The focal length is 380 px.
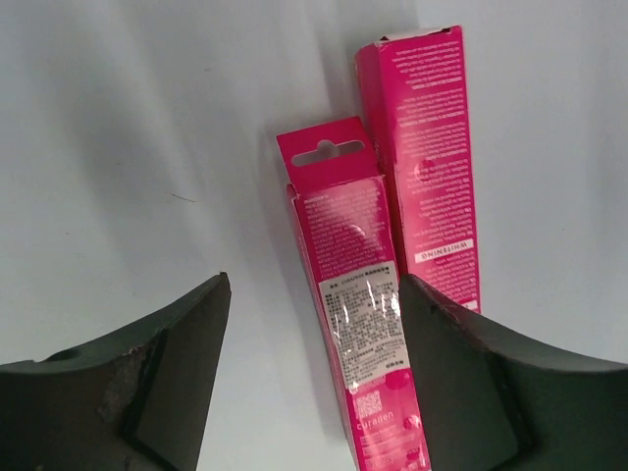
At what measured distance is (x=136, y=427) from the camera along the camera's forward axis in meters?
0.074

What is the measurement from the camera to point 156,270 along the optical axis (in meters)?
0.175

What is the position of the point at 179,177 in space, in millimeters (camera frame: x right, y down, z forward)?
(-60, -27, 166)

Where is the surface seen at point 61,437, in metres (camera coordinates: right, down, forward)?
(-0.038, 0.030, 0.057)

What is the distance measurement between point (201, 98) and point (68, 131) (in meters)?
0.054

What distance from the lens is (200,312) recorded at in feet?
0.371

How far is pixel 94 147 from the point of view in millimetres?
156

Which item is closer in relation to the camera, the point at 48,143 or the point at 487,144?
the point at 48,143

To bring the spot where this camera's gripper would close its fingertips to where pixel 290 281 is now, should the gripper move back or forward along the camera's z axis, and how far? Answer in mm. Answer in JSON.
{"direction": "forward", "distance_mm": 40}

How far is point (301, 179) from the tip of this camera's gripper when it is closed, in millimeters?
41

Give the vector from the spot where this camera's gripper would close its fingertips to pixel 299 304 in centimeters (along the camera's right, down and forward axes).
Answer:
(-0.7, 1.6, 4.5)

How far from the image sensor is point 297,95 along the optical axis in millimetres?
166

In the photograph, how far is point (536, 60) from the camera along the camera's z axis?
184mm

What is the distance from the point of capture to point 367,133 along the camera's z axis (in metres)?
0.159

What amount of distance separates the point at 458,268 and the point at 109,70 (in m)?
0.164

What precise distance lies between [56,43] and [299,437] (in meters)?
0.220

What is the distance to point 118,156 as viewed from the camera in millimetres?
158

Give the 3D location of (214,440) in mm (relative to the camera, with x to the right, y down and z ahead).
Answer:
(-56, 109, 206)

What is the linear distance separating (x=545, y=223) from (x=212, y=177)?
0.586 feet

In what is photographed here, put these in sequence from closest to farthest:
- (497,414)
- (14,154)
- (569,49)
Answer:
(497,414), (14,154), (569,49)

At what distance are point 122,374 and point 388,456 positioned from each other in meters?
0.162

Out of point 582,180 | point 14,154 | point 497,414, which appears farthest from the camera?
point 582,180

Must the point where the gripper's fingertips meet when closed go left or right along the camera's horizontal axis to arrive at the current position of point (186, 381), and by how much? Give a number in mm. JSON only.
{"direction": "left", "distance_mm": 33}

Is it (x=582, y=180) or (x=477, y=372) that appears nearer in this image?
(x=477, y=372)

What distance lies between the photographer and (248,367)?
198mm

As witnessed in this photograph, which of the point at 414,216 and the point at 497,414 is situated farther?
the point at 414,216

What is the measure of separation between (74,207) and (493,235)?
0.203m
